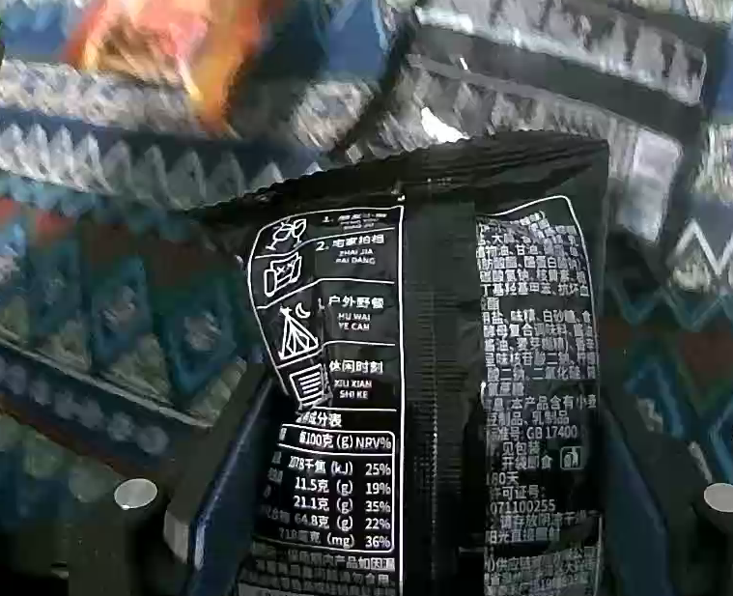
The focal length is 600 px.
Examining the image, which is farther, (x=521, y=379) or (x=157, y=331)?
(x=157, y=331)

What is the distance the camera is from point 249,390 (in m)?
0.101

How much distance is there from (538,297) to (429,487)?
0.038 m

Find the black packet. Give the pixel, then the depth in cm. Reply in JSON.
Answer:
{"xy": [430, 380], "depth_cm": 9.8}

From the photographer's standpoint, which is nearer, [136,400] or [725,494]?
[725,494]

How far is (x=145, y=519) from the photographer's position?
2.97 inches

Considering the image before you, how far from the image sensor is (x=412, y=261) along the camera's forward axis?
103 mm

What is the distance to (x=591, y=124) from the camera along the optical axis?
0.155m

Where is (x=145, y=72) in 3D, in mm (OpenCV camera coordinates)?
(-91, -88, 217)

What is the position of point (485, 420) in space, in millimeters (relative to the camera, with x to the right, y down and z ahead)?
(19, 21, 96)

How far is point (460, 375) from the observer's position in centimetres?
9.8

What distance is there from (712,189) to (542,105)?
0.212 feet

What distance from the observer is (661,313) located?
165 mm

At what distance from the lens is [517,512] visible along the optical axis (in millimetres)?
93

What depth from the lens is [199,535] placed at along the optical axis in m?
0.074

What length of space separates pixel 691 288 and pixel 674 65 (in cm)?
6.9

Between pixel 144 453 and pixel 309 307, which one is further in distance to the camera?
pixel 144 453
